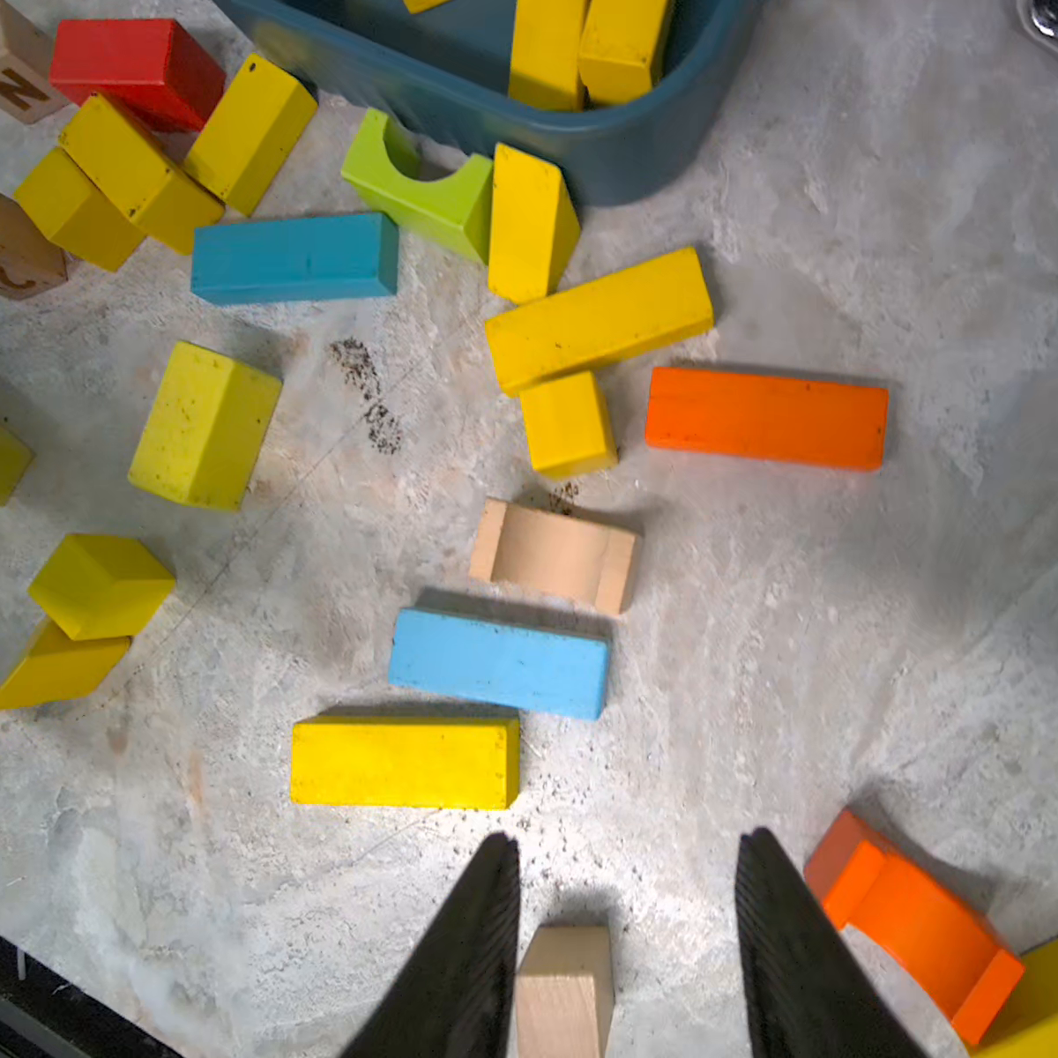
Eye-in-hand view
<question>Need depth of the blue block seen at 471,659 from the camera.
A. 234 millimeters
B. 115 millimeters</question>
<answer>A</answer>
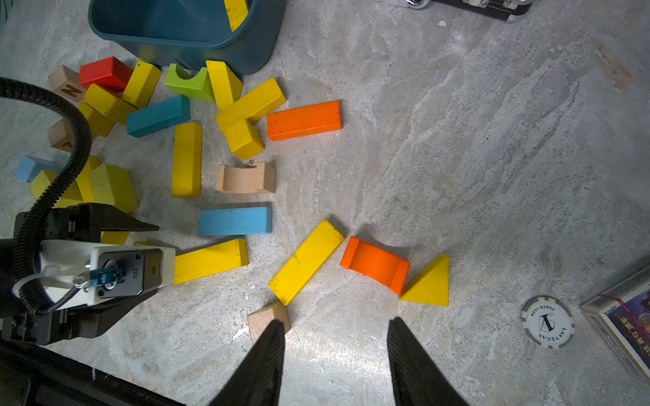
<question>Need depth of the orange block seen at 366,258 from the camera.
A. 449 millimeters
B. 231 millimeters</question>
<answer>B</answer>
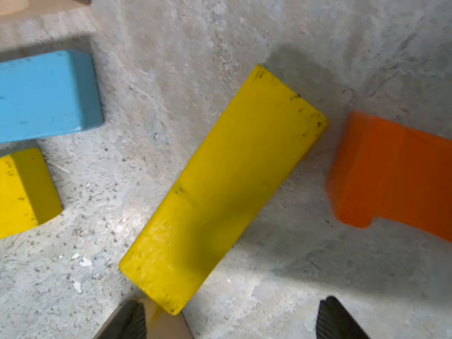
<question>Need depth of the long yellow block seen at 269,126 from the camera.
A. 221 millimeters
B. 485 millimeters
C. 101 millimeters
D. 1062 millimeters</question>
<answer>C</answer>
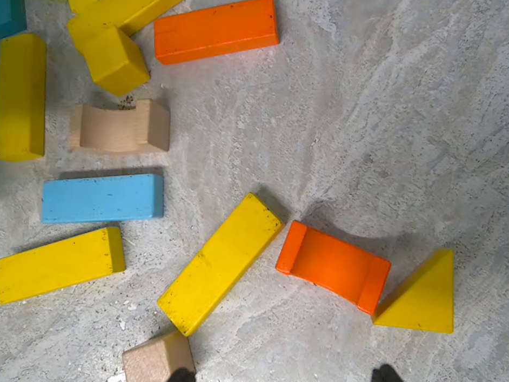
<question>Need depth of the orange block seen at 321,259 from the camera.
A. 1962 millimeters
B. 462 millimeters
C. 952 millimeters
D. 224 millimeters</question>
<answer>D</answer>
